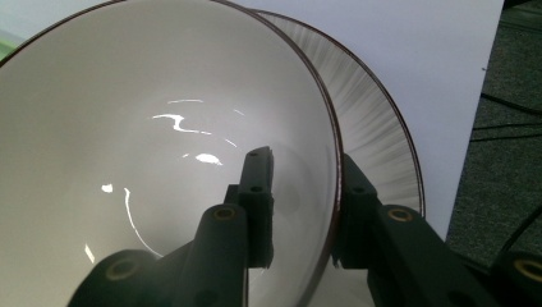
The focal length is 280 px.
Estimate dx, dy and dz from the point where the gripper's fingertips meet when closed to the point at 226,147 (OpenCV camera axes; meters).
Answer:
(-0.031, -0.009, 0.031)

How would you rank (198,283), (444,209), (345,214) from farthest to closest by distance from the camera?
(444,209) > (345,214) > (198,283)

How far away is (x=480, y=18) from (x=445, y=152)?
0.303 ft

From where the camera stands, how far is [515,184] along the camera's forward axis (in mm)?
941

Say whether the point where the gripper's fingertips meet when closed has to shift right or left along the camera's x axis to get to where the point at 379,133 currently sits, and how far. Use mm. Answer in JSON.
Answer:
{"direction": "right", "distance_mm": 40}

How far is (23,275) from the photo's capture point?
0.11 meters

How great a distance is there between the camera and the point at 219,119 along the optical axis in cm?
14.2

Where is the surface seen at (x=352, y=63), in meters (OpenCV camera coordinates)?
(0.038, -0.042, 0.129)

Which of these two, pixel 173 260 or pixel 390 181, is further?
pixel 390 181

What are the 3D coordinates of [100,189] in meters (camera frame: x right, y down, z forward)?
(-0.085, 0.018, 0.138)

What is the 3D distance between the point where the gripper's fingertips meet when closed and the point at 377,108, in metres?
0.05

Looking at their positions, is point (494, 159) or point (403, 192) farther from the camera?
point (494, 159)

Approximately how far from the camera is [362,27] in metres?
0.17

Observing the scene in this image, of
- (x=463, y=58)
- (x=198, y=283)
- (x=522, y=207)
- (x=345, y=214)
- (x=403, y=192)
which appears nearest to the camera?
(x=198, y=283)

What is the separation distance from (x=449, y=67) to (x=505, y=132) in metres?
1.11

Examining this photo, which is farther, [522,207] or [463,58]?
[522,207]

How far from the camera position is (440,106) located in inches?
6.01

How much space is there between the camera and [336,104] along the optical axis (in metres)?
0.14

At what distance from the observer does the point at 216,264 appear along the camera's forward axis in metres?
0.05

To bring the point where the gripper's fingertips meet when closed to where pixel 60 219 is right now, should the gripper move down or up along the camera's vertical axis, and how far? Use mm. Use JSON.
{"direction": "down", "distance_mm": 24}

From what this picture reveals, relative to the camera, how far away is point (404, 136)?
0.12m

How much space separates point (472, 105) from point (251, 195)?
0.14 metres

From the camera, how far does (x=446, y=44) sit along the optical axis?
0.16 metres

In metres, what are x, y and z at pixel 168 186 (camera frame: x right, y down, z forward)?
(-0.052, 0.017, 0.142)

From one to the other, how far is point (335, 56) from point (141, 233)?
0.13 meters

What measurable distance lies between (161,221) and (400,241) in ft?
0.38

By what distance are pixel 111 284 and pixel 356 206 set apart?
0.06 meters
